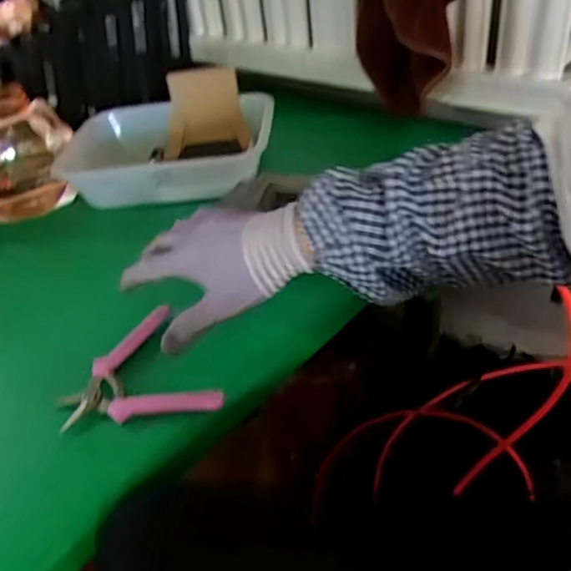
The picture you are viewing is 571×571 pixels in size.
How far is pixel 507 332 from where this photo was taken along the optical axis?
1027mm

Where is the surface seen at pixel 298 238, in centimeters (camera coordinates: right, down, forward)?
(0.9, -3.4, 41.5)

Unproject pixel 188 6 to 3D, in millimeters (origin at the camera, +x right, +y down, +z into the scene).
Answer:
(-168, -482, 995)

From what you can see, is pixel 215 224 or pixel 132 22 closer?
pixel 215 224

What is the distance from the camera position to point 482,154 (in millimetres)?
388

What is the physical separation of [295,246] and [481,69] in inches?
17.63

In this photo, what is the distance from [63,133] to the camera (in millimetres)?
782

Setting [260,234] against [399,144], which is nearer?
[260,234]

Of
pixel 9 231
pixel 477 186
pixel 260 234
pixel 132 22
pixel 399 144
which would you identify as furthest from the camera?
pixel 132 22

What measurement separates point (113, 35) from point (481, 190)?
83.8 cm

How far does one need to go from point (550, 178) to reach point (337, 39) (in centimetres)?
55.4

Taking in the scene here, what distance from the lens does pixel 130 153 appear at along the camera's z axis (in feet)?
2.798

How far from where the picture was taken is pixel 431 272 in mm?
428

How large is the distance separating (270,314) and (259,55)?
1.730 ft

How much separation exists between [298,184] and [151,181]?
0.598ft

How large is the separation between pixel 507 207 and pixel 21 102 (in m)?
0.636

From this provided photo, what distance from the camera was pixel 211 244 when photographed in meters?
0.442

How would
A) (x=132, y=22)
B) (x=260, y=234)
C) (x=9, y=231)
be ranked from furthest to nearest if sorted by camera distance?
(x=132, y=22)
(x=9, y=231)
(x=260, y=234)

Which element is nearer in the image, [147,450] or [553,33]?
[147,450]

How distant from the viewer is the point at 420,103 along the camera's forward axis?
0.770m

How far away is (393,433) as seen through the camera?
97.2 centimetres

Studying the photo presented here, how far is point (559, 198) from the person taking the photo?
37.0cm

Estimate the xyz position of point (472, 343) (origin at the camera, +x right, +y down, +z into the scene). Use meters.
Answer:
(0.350, 0.109, 1.080)
